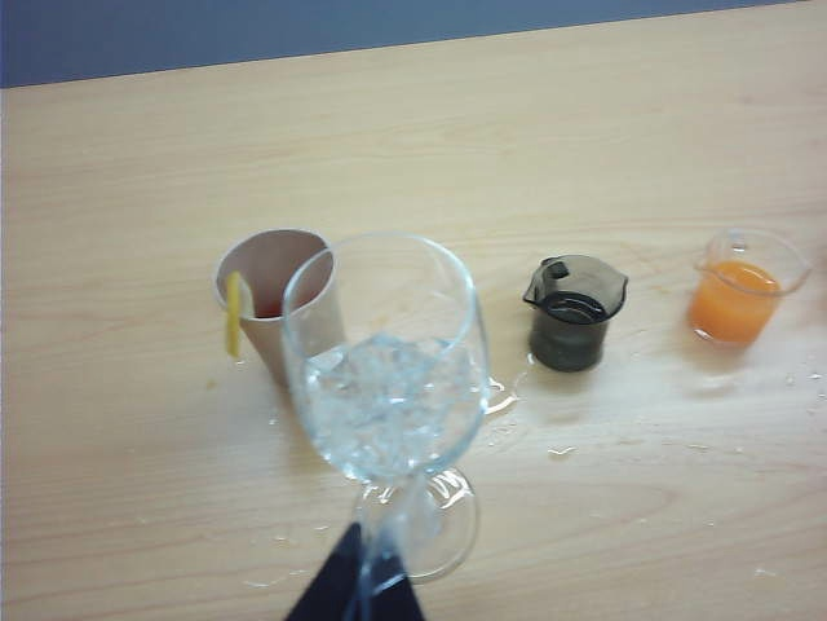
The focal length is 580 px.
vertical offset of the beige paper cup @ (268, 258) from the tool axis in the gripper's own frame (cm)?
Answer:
down 7.5
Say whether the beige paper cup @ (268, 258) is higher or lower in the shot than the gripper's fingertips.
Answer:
higher
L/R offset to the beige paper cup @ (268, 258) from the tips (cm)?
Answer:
left 9.6
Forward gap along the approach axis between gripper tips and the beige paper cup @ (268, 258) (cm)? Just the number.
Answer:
28.6
